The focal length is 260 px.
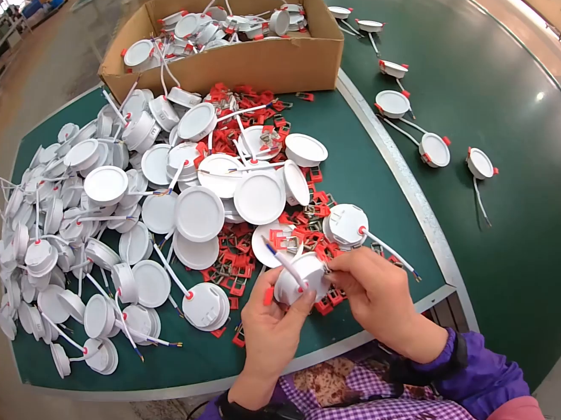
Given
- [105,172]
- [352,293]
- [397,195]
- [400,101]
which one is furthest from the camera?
[400,101]

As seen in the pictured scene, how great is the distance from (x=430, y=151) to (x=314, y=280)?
0.35 m

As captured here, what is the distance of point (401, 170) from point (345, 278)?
0.27 m

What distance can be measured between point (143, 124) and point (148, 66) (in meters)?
0.22

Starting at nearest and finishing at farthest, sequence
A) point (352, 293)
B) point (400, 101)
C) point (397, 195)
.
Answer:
point (352, 293) < point (397, 195) < point (400, 101)

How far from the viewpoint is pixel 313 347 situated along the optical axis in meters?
0.34

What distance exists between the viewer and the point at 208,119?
0.38 metres

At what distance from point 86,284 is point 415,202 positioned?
1.915 ft

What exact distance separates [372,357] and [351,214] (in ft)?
0.82

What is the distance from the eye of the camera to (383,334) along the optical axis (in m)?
0.23

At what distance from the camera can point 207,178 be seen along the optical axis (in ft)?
1.15

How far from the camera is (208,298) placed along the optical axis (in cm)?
33.9

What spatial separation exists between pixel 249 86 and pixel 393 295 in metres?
0.43

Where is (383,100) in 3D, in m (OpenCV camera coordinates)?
(0.210, -0.220, 0.468)

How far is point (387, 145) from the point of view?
1.496ft

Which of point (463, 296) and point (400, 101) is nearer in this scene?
point (463, 296)

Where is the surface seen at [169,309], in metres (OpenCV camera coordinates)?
(-0.171, 0.156, 0.358)

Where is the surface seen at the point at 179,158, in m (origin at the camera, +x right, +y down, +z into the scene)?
(-0.151, -0.076, 0.364)

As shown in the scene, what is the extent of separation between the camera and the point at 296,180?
39.0 centimetres

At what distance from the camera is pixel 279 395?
1.114 ft

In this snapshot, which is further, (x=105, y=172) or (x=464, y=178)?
(x=464, y=178)

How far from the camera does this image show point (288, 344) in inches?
9.48

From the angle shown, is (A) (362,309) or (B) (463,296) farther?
(B) (463,296)
